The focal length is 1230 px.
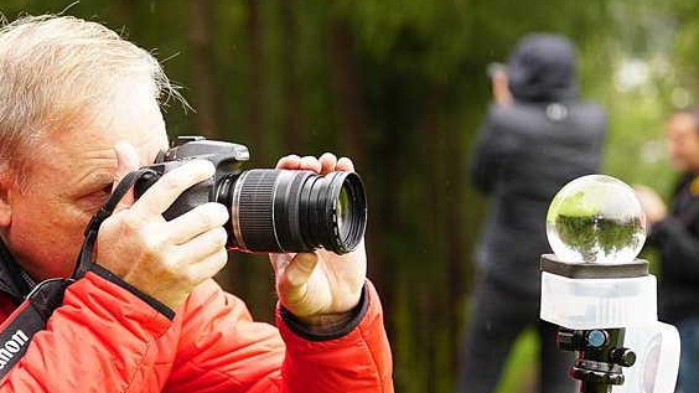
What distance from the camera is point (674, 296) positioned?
5731 millimetres

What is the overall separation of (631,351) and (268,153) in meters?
9.01

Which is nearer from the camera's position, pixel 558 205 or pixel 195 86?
pixel 558 205

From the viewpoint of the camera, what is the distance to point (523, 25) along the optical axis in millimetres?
10150

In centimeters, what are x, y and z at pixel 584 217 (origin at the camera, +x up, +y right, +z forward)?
(-3, 35, 184)

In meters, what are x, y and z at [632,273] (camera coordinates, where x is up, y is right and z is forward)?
(-0.11, 0.42, 1.80)

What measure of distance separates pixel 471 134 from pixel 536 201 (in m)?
7.96

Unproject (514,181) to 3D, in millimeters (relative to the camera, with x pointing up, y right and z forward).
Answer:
(67, 745, 5523)

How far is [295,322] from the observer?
2.10 m

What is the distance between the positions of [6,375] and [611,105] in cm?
1380

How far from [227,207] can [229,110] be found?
31.1 ft

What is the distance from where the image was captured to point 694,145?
5808mm

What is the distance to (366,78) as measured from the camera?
40.3 ft

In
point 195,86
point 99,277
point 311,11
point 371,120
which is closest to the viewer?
point 99,277

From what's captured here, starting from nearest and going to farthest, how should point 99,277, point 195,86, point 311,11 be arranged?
point 99,277, point 195,86, point 311,11

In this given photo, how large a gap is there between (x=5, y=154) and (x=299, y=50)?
9.69m

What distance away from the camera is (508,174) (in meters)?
5.55

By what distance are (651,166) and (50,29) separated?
21400mm

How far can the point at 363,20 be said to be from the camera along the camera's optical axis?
29.2ft

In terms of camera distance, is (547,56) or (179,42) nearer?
(547,56)

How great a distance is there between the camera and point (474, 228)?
53.7 feet

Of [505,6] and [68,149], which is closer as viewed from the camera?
[68,149]

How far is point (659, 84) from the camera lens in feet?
27.3
